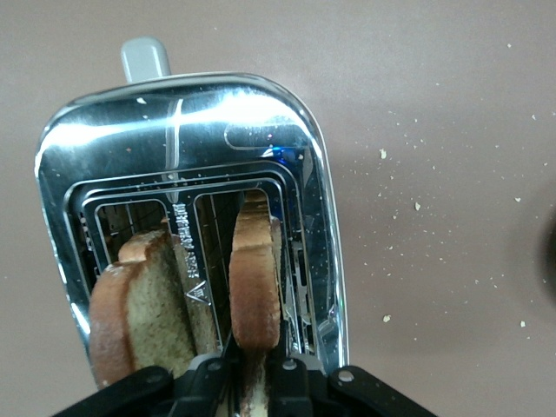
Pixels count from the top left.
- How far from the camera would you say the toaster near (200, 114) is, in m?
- approximately 0.153 m
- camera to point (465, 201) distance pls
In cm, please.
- approximately 34.1 cm
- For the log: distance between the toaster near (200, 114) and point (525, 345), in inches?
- approximately 17.2 in
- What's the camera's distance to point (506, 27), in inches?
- approximately 11.7 in
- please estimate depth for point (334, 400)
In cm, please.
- approximately 10.6 cm
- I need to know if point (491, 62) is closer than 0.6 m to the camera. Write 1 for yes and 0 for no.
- 1
